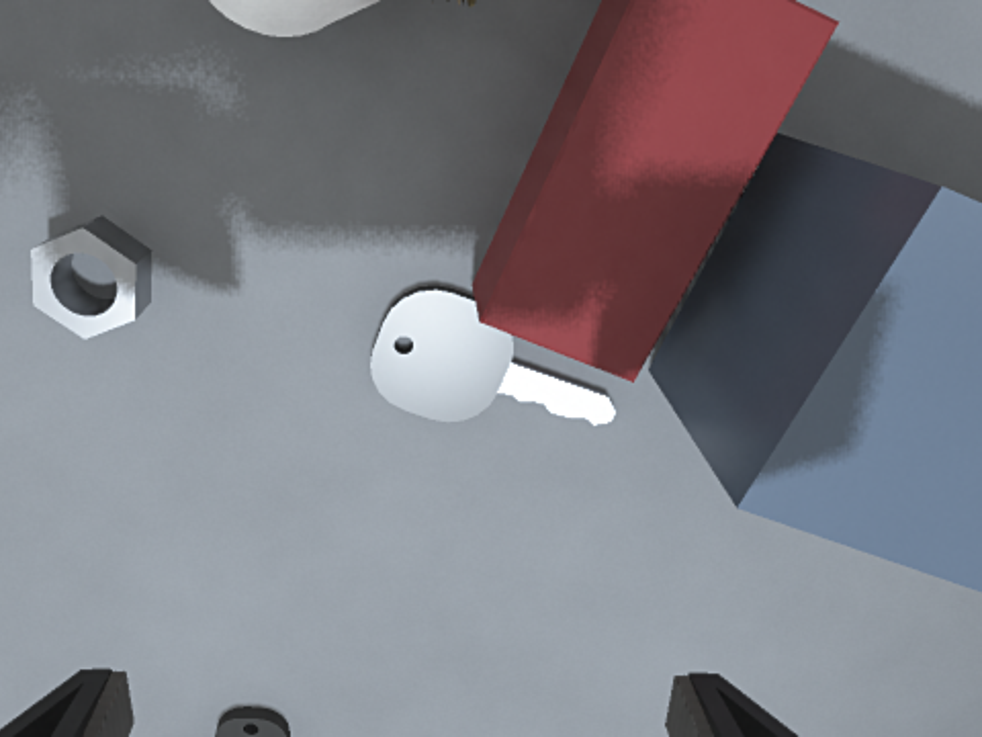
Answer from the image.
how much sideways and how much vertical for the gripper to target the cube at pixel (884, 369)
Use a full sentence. Pointing the fingers straight at the cube at pixel (884, 369) calls for a shift of 6.8 centimetres to the right and 2.9 centimetres up.
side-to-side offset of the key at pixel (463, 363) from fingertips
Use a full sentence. For the fingers to line up with the key at pixel (463, 363), the hand should shift 1.2 centimetres to the right.
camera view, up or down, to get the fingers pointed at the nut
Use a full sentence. As shown by the wrist cam, the gripper reaches the nut in aim by moving up.
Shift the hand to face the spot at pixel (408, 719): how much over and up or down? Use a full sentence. Lining up the fingers on the spot at pixel (408, 719) means moving them 0.0 centimetres to the right and 9.3 centimetres down.
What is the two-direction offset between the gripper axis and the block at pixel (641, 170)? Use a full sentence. Lining the jaws up with the block at pixel (641, 170) requires a translation of 3.9 centimetres to the right and 5.2 centimetres up.
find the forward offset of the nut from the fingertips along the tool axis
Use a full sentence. Ignoring sideways offset, the nut is ahead of the fingertips along the tool axis by 7.8 centimetres.
